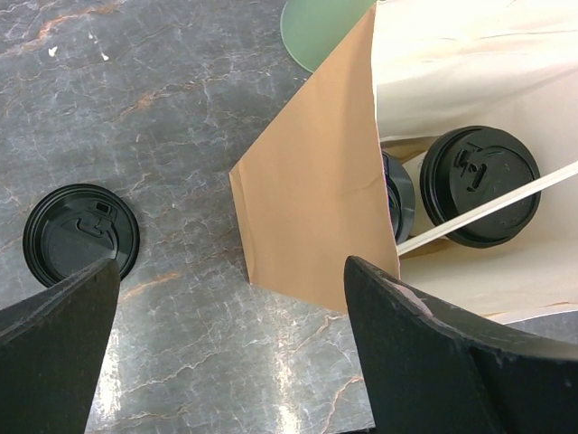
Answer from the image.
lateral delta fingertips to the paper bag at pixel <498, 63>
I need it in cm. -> 14.3 right
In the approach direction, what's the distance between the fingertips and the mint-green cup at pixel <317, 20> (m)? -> 0.324
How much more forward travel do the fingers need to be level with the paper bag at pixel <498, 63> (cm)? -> 11.3
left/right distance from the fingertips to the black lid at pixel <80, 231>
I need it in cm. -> 12.7 left
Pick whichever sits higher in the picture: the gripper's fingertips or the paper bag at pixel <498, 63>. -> the paper bag at pixel <498, 63>
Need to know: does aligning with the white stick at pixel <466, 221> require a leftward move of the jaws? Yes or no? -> no
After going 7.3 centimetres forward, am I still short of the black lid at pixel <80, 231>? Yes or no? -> yes
